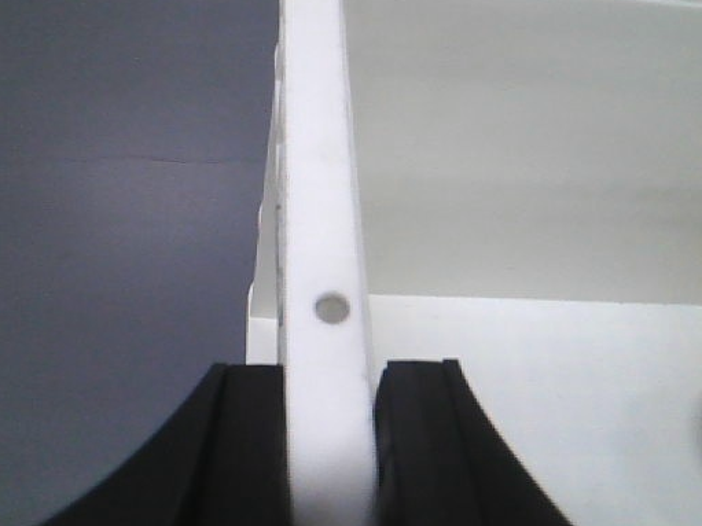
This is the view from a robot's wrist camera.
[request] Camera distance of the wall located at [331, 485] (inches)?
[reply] 3.7 inches.
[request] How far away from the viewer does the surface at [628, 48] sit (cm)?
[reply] 24.2 centimeters.
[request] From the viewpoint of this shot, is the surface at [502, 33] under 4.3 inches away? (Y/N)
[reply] N.
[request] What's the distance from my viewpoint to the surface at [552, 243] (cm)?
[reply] 42.3 centimeters.
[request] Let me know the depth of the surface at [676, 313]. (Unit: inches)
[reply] 24.3 inches.
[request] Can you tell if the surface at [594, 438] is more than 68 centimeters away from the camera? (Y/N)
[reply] N.
